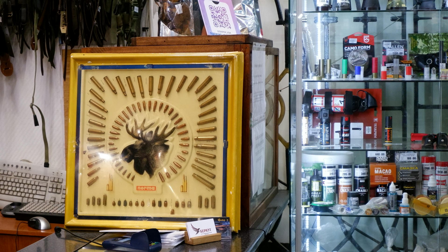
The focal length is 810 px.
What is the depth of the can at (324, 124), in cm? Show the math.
Edges: (324, 107), (325, 145)
Physical span ≈ 13.2 cm
Span in the image = √((325 − 324)² + (145 − 107)²) = 38 px
Depth = focal length × physical span / span in the image = 810 × 13.2 / 38 = 281.4 cm
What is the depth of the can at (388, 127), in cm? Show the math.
Edges: (388, 116), (388, 142)
Physical span ≈ 9.6 cm
Span in the image = 142 − 116 = 26 px
Depth = focal length × physical span / span in the image = 810 × 9.6 / 26 = 299.1 cm
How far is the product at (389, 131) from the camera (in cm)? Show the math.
Edges: (388, 116), (388, 142)
Physical span ≈ 9.6 cm
Span in the image = 142 − 116 = 26 px
Depth = focal length × physical span / span in the image = 810 × 9.6 / 26 = 299.1 cm
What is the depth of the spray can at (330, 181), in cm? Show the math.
Edges: (329, 164), (329, 201)
Physical span ≈ 13.4 cm
Span in the image = 201 − 164 = 37 px
Depth = focal length × physical span / span in the image = 810 × 13.4 / 37 = 293.4 cm
